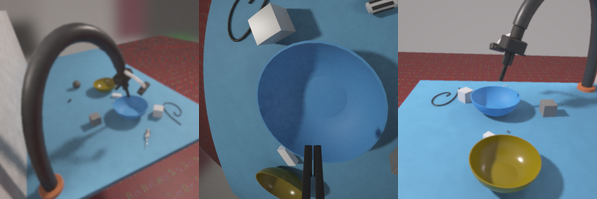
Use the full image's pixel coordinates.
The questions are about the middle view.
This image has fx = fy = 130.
Depth to the cube at (271, 25), please. In centimetres, please.
=> Around 16.4 cm
side-to-side offset of the block at (287, 156) from fingertips
In centimetres, please.
=> Left by 6.6 cm
Along the gripper's forward direction, how far do the fingertips have left to the block at (287, 156), in centimetres?
=> Around 13.0 cm
sideways and vertical correction to aim the gripper at the screwdriver, in centimetres?
=> Right by 9.3 cm; up by 15.1 cm
in my own camera frame should I move up or down so I'm pointing straight at the cube at (271, 25)
=> Up
how far left-right is the cube at (271, 25) relative to the hand
In centimetres, please.
=> Left by 5.8 cm
Along the line the hand is pointing, how far ahead of the fingertips does the screwdriver lie, in centimetres?
=> Around 8.5 cm
